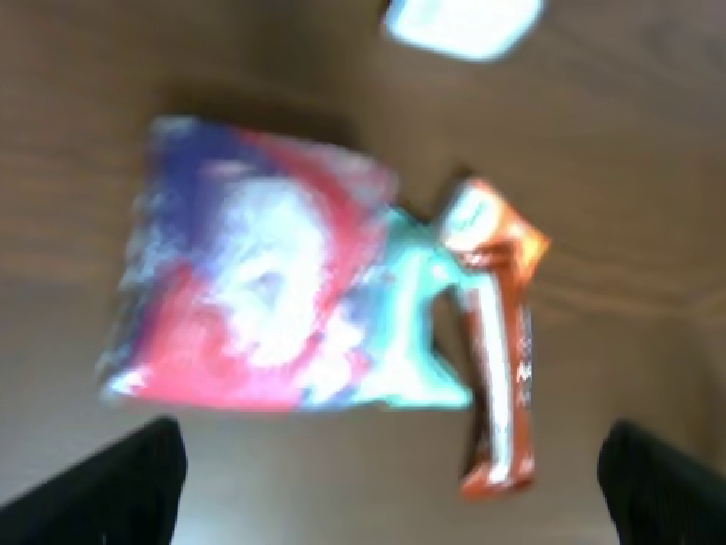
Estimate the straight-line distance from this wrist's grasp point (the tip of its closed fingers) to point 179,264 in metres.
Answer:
0.161

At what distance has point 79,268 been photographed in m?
0.264

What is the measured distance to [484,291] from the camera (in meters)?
0.312

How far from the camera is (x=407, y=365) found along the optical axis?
283 mm

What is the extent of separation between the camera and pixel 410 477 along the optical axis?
328mm

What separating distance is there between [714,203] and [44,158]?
0.543 metres

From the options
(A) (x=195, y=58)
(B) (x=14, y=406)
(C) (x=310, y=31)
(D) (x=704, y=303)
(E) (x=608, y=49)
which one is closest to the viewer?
(B) (x=14, y=406)

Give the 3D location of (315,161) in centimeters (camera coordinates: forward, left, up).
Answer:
(25.4, 2.4, 5.7)

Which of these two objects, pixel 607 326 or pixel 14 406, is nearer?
pixel 14 406

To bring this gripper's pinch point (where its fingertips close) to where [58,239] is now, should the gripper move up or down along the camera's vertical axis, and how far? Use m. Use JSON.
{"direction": "up", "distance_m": 0.051}

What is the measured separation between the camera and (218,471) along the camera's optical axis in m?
0.284

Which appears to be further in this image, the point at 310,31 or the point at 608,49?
the point at 608,49

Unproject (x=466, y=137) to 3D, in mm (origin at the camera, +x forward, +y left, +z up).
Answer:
(355, -76, 99)

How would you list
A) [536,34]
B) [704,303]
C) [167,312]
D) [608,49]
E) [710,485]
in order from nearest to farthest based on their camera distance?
[710,485], [167,312], [536,34], [608,49], [704,303]

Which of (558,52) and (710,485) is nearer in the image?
(710,485)

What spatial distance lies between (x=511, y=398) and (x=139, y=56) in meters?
0.302

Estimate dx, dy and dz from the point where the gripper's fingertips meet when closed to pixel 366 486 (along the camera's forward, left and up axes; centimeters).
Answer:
(22.1, 0.1, -10.4)

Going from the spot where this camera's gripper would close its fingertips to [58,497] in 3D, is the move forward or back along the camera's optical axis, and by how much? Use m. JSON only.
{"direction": "back", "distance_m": 0.029}

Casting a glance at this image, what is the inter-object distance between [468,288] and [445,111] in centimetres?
13.2

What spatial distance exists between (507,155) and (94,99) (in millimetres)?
272

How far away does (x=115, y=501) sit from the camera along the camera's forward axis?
0.254 ft

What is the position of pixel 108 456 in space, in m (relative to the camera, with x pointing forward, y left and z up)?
(0.078, 0.039, -0.028)

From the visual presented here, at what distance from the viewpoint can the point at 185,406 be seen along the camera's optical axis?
0.279 m

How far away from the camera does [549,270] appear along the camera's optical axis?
0.378 meters

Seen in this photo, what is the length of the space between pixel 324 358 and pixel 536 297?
20.1cm

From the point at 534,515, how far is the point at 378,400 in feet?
0.532

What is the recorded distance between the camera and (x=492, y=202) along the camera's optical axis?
323mm
